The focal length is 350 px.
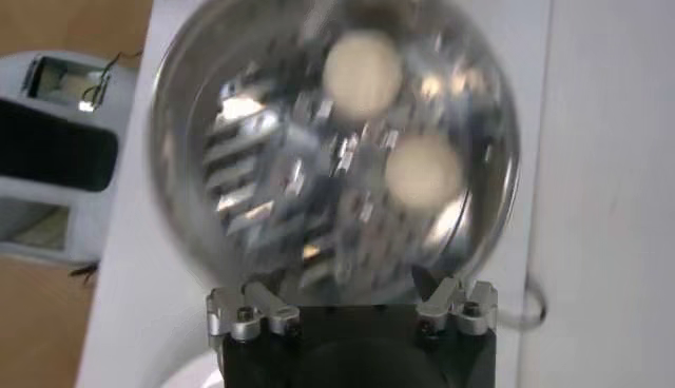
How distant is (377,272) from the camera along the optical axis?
0.34 metres

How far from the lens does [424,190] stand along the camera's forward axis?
1.029ft

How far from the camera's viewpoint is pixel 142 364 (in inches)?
17.35

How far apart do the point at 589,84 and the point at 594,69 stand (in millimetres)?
27

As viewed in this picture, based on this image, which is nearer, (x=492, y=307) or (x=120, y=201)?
(x=492, y=307)

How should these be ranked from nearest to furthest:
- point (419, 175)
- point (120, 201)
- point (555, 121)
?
point (419, 175) → point (120, 201) → point (555, 121)

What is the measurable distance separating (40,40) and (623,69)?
5.233 feet

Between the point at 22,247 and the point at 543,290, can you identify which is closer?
the point at 543,290

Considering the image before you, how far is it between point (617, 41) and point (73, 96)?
1292mm

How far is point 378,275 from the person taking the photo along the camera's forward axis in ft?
1.12

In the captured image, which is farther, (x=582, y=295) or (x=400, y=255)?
(x=582, y=295)

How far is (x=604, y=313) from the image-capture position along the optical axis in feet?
1.66

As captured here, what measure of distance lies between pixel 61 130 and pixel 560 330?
1.09 metres

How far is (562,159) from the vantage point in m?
0.52

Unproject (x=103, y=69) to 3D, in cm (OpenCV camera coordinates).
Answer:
(-66.6, -36.1, 97.1)

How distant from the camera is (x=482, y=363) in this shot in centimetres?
13.8

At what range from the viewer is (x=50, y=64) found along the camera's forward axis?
965mm

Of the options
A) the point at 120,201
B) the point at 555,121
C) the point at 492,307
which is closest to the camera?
the point at 492,307

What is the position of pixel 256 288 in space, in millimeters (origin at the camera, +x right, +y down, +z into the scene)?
(-44, 46, 180)

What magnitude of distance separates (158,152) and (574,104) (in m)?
0.57

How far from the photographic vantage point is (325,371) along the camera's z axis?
12.3cm

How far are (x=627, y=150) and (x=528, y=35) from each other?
230 millimetres

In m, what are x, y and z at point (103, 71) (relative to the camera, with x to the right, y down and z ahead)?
(-0.667, -0.356, 0.974)
